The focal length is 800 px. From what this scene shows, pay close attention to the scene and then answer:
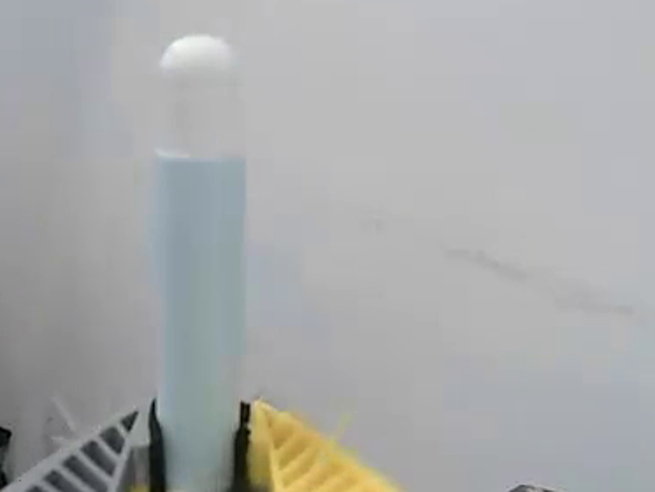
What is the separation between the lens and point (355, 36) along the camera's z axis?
95.7cm

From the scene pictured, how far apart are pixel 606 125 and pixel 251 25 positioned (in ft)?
1.713

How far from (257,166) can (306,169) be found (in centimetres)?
9.5

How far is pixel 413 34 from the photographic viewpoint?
2.962 feet

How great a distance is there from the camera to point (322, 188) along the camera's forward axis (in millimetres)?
982

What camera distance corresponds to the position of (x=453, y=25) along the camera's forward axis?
86.6cm

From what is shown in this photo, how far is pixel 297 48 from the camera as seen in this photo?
3.352 ft

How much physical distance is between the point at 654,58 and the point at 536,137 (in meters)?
0.122

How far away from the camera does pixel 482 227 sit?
0.830m

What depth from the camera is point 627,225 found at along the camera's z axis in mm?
731

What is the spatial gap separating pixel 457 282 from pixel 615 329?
16.5 cm

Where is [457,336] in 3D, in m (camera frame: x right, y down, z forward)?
(0.131, 0.092, 0.845)

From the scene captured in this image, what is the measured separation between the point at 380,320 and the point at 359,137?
21.4 cm

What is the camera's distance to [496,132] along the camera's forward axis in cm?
82.6

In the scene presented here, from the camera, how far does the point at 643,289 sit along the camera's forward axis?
0.719m

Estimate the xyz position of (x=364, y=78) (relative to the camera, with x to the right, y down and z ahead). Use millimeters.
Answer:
(43, -198, 946)

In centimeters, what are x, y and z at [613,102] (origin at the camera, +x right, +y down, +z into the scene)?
(25.2, -12.8, 74.4)

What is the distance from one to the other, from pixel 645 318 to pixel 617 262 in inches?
2.08
